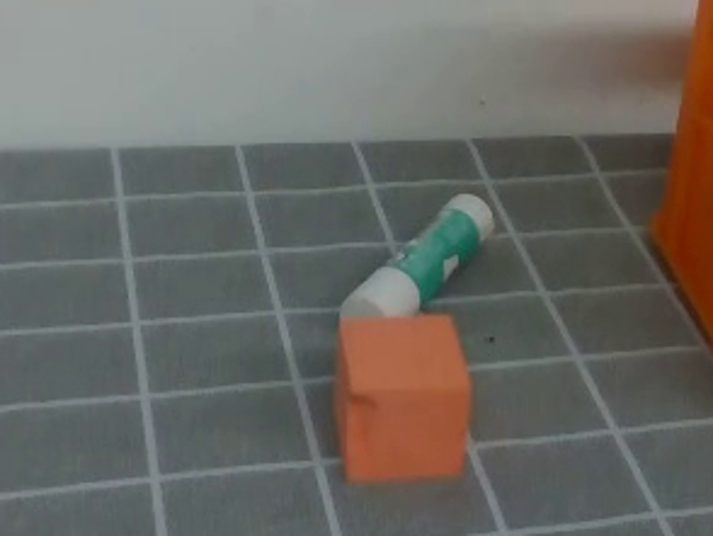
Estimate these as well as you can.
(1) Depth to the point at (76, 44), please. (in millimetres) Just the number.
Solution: 587
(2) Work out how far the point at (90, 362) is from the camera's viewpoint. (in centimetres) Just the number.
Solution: 48
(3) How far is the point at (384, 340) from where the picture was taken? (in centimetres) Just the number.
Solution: 43
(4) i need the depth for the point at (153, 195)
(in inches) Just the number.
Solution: 22
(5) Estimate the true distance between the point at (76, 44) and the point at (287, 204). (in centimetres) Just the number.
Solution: 11
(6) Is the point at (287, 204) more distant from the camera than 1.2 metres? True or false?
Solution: false
